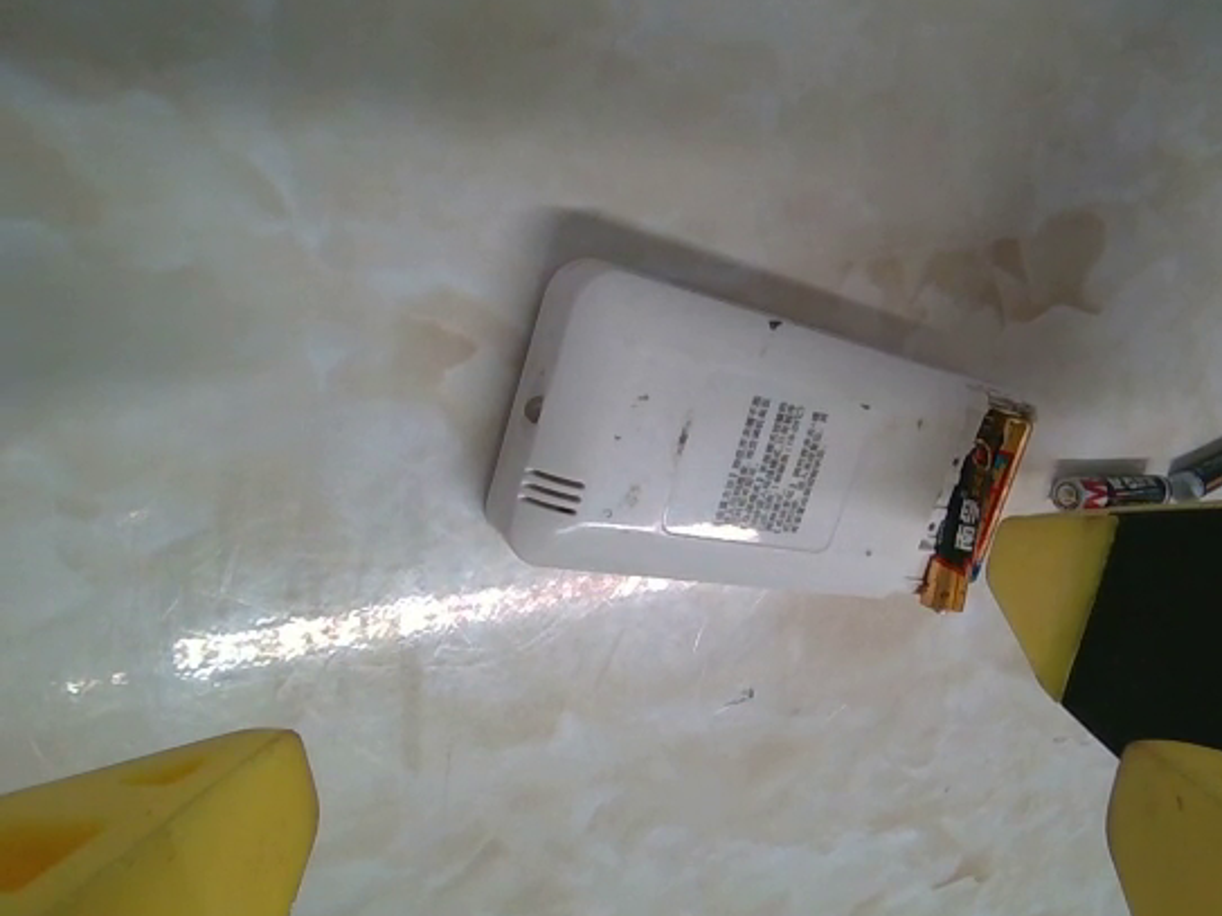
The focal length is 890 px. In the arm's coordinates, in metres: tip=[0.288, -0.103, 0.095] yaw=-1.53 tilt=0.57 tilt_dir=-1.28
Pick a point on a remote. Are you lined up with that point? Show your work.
Remote: at (721, 451)
Going straight down, the gripper lands at: (488, 538)
Error right in the image ≈ 0.041 m
Error up in the image ≈ 0.012 m
Image right, in the arm's axes = (cos(yaw), sin(yaw)) = (cos(-1.53), sin(-1.53)) = (0.041, -0.999)
Image up, in the arm's axes = (-sin(yaw), cos(yaw)) = (0.999, 0.041)
Move = error right · image right + error up · image up = 0.041 · (0.041, -0.999) + 0.012 · (0.999, 0.041) = (0.014, -0.040) m
New position = tip + move = (0.288, -0.103) + (0.014, -0.040) = (0.302, -0.143) m
Length of the move = √(0.014² + (-0.040)²) = 0.042 m
Lined up (within 0.02 m)? 0.042 ≥ 0.02, so no
